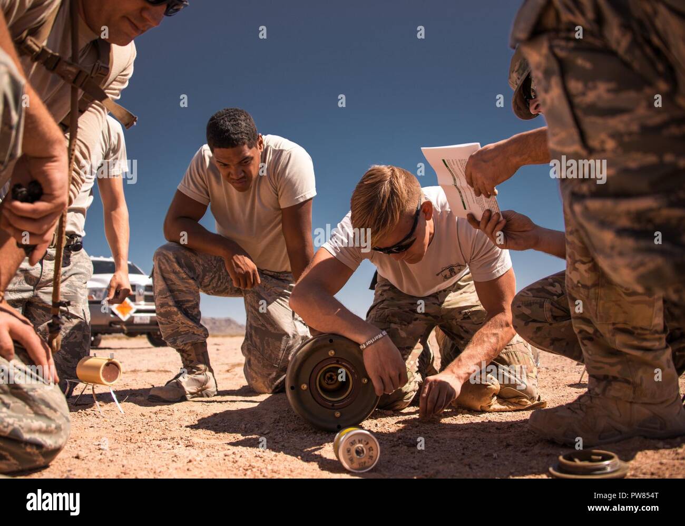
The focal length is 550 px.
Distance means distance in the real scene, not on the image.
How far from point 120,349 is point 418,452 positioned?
9.56 metres

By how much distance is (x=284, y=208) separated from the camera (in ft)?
14.8

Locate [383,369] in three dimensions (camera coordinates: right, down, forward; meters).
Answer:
(0.20, 0.52, 2.73)

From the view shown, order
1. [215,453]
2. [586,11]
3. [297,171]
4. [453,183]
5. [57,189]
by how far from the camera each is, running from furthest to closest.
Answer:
1. [297,171]
2. [453,183]
3. [215,453]
4. [57,189]
5. [586,11]

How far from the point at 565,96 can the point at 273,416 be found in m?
2.51

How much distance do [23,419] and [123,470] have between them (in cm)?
41

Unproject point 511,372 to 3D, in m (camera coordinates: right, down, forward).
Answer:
(1.10, 0.72, 3.62)

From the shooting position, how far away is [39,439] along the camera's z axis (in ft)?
6.80

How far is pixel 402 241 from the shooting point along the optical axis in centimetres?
313

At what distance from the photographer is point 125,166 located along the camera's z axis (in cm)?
446

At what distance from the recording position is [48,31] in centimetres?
233

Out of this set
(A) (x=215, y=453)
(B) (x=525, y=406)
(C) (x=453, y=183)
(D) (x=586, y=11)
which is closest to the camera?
(D) (x=586, y=11)

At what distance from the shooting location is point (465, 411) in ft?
11.3

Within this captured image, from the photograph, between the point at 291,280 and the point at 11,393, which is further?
the point at 291,280

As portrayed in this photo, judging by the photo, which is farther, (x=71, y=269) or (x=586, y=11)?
(x=71, y=269)

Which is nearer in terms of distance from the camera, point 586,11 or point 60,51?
point 586,11

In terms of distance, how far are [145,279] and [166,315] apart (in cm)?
758

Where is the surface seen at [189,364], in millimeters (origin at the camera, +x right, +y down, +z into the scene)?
(-1186, 792, 4301)

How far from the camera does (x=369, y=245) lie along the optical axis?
3119 mm

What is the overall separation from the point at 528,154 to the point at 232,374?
4598 millimetres

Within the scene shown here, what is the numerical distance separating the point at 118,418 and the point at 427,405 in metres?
1.88

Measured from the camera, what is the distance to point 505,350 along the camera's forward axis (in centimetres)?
376

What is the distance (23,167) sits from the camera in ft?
6.98
